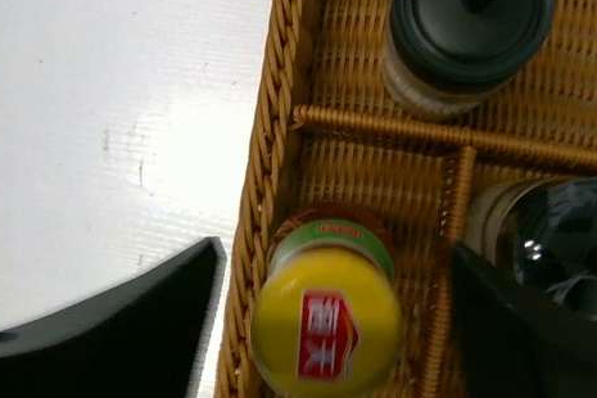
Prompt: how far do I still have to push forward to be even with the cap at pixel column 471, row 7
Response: 3.4 inches.

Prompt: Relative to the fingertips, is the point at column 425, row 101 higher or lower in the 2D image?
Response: Higher.

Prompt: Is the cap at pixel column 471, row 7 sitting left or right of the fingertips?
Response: Right.

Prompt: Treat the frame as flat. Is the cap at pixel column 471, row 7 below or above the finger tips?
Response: Above.

